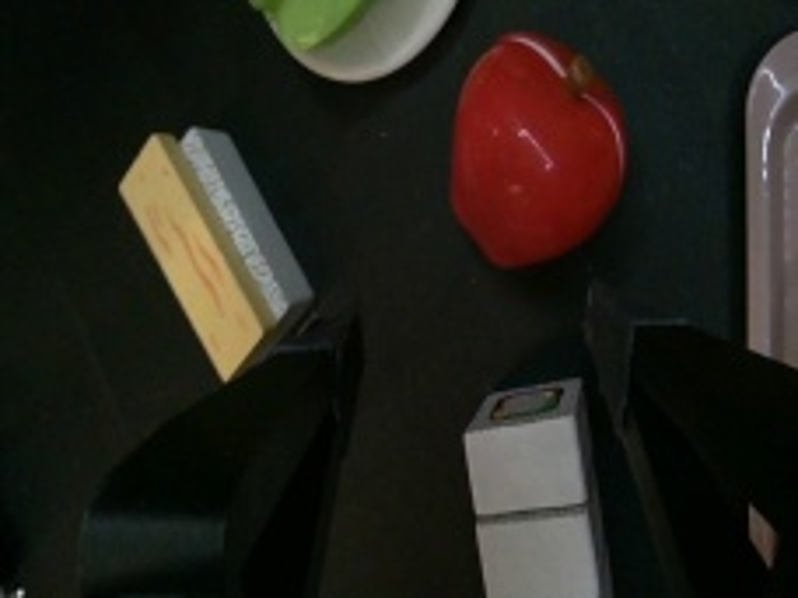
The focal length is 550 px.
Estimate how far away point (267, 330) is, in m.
0.218
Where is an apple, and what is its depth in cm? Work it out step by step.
Position in the image: (540, 138)
Opposite edges: (453, 150), (624, 150)
Span in the image = 624 − 453 = 171 px
True span ≈ 5.9 cm
Distance = focal length × true span / span in the image = 550 × 5.9 / 171 = 19.0 cm
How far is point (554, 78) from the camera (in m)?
0.186
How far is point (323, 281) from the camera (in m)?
0.238
